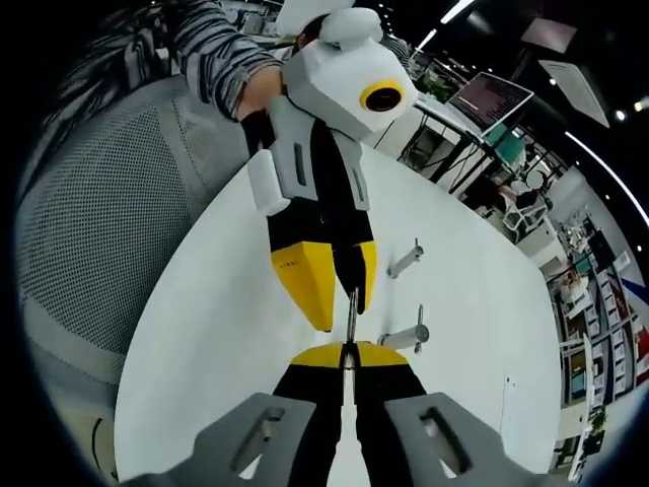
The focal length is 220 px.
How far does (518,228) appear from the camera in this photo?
8.042 feet

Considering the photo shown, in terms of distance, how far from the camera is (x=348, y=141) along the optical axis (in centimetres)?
14.8

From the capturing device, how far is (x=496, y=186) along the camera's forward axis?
69.35 inches

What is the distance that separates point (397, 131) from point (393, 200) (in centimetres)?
167.3

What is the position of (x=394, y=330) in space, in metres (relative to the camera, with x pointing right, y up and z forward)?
(0.071, -0.101, 0.247)

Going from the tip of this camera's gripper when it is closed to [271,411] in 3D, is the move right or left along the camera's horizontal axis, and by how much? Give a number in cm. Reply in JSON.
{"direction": "left", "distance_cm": 2.4}

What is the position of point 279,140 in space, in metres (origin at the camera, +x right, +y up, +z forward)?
(-0.029, 0.053, 0.094)

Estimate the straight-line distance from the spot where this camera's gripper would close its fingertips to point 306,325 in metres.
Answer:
0.095

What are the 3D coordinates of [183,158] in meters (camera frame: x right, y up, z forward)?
(-0.193, 0.112, 0.201)

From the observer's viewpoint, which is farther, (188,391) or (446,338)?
(446,338)

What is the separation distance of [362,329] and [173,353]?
205 millimetres

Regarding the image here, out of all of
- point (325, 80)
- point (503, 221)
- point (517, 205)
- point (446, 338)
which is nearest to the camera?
point (325, 80)

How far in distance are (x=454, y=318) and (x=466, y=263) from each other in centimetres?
14.8

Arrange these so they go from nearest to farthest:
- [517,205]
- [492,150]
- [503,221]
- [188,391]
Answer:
[188,391] → [492,150] → [517,205] → [503,221]

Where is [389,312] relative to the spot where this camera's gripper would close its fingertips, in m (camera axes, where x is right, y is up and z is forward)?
(0.062, -0.020, 0.132)

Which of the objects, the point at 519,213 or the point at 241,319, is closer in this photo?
the point at 241,319

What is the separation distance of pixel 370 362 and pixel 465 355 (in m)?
0.281

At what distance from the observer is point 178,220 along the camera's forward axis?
222 mm

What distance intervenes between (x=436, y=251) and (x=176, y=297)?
1.305 feet

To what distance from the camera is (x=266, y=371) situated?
17.1cm

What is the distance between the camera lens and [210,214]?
0.771 feet

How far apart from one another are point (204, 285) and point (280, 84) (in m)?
0.195

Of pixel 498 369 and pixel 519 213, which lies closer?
pixel 498 369

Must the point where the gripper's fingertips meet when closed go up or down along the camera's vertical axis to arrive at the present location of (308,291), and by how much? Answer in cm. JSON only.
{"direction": "up", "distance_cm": 4.0}

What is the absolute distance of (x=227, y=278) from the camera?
0.205m

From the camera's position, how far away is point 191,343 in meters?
0.155

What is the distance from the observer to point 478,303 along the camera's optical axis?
0.338 metres
